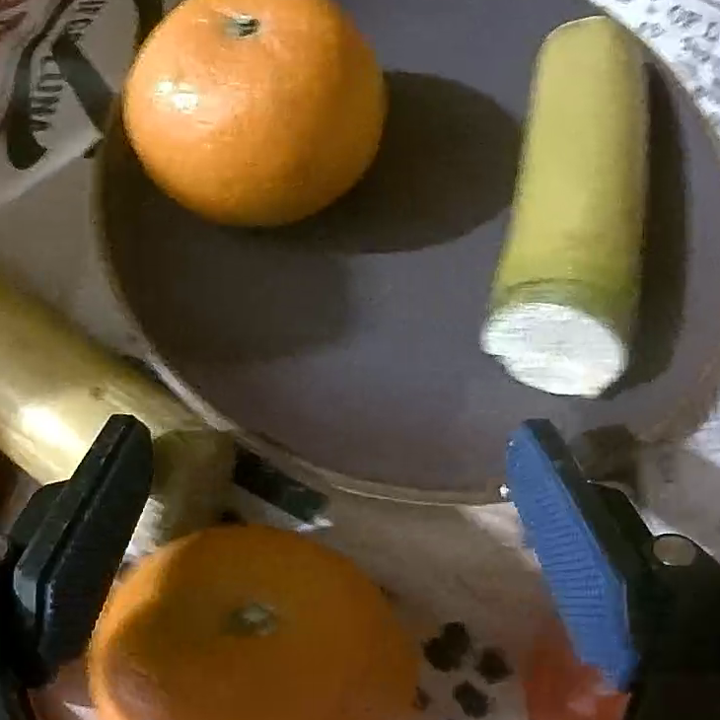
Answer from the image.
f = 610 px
1. the big orange at 253,94, width
Round it.
It's about 6 cm across.
2. Is the grey plate nearer to the camera than the big orange at 253,94, or the other way round?
The big orange.
